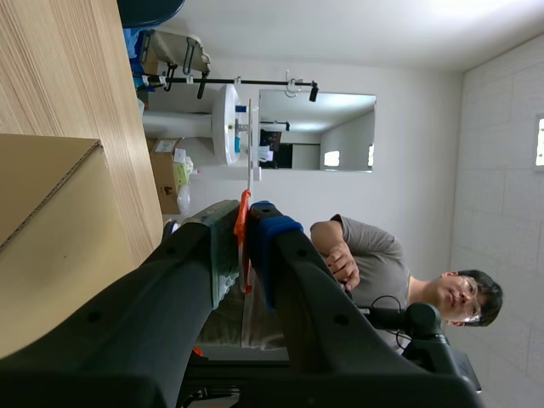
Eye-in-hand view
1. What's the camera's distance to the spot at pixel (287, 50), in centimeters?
213.7 centimeters or so.
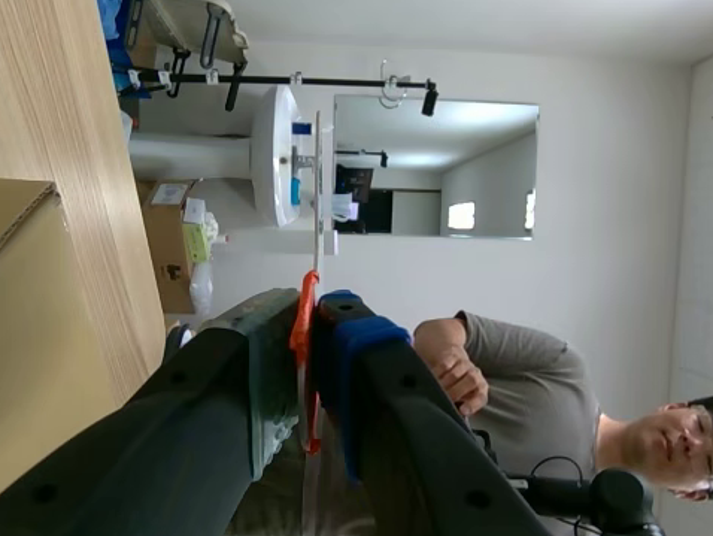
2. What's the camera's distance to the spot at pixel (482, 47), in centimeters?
231.1 centimeters or so.
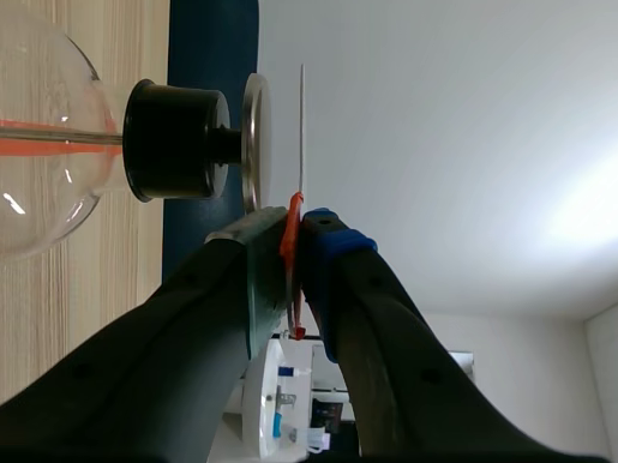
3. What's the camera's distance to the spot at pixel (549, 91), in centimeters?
109.4 centimeters or so.
